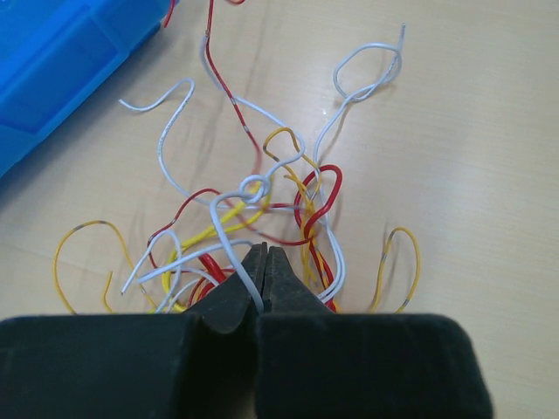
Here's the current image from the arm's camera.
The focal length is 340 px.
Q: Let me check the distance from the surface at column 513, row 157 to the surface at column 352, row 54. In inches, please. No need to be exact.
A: 4
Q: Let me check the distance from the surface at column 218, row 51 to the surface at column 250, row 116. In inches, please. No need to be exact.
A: 2
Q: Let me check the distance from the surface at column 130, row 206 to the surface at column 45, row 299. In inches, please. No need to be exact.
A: 3
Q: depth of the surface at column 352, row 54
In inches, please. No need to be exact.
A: 8
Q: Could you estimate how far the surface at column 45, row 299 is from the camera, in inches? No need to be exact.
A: 8
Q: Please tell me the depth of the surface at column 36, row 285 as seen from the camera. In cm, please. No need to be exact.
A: 20
